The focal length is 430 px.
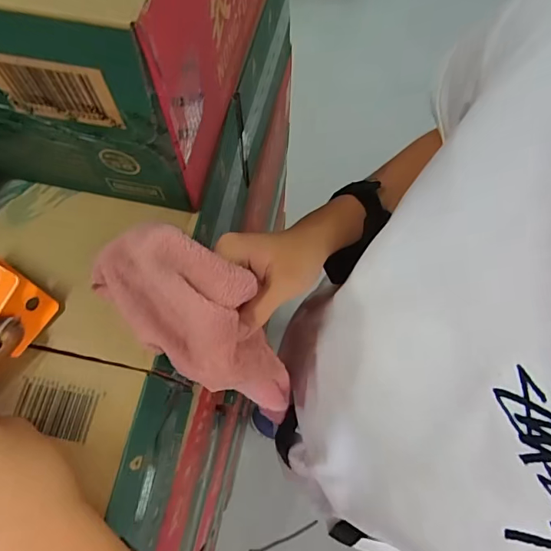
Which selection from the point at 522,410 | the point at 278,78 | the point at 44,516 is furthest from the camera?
the point at 278,78

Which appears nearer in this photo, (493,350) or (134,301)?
(493,350)

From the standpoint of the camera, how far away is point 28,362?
1.035 feet

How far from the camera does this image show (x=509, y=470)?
10.23 inches

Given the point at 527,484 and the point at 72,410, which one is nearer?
the point at 527,484

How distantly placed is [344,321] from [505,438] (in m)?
0.151

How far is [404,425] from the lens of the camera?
34.1 cm

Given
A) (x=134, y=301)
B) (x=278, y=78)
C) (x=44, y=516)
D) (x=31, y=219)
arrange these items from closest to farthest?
(x=44, y=516)
(x=134, y=301)
(x=31, y=219)
(x=278, y=78)

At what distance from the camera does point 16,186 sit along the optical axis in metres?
0.367

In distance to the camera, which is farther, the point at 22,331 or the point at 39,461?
the point at 22,331

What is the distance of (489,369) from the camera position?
272 mm

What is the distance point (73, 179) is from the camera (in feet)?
1.132

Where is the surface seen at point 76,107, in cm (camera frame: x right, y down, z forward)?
(-11.9, -10.1, 25.0)

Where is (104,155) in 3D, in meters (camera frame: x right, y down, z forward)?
(-0.120, -0.085, 0.297)

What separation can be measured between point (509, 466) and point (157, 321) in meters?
0.244

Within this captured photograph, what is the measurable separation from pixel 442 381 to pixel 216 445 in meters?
0.568

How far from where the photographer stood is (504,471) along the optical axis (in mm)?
263

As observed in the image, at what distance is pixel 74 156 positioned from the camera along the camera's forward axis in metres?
0.308

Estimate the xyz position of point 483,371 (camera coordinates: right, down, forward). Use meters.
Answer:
(0.130, 0.060, 0.276)

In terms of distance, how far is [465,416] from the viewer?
293 millimetres

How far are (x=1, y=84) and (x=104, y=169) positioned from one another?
8.5 centimetres

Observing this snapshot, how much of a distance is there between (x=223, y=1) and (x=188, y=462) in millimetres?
501

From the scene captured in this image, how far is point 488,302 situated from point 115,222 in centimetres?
27.7
